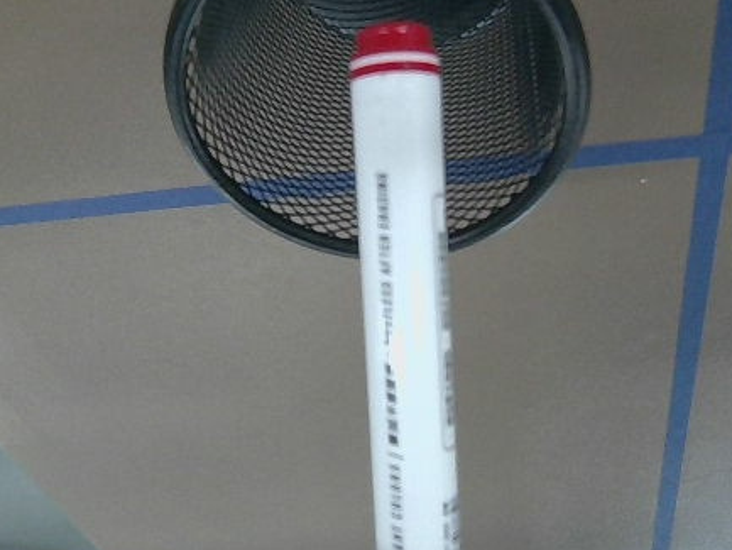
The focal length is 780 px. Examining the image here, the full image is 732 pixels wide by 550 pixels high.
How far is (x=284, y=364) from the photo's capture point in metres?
0.409

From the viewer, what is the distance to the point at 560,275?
341 mm

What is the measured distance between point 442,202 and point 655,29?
0.178 meters

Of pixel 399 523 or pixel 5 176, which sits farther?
pixel 5 176

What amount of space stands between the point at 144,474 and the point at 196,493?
0.119 feet

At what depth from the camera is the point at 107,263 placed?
0.371m

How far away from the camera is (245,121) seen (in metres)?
0.208

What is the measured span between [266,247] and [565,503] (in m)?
0.253

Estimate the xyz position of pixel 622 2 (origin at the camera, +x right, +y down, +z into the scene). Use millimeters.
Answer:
(83, -88, 254)

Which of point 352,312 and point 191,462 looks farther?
point 191,462

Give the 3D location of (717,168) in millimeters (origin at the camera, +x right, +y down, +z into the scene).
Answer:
(132, -40, 294)

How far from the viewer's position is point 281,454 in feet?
1.548

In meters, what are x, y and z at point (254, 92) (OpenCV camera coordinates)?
(-0.030, -0.050, 0.214)

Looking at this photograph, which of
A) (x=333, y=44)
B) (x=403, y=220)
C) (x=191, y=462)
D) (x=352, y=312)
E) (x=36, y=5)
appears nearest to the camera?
(x=403, y=220)

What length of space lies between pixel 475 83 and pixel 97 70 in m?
0.151

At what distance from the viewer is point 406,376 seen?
0.118 meters

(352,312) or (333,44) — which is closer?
(333,44)

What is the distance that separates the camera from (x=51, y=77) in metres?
0.300

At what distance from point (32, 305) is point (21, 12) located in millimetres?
167

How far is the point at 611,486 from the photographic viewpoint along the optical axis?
45.3cm

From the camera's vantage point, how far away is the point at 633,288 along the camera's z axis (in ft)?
1.120

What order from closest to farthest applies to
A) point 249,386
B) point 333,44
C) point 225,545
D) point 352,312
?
point 333,44 → point 352,312 → point 249,386 → point 225,545

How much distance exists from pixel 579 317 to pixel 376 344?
257 millimetres
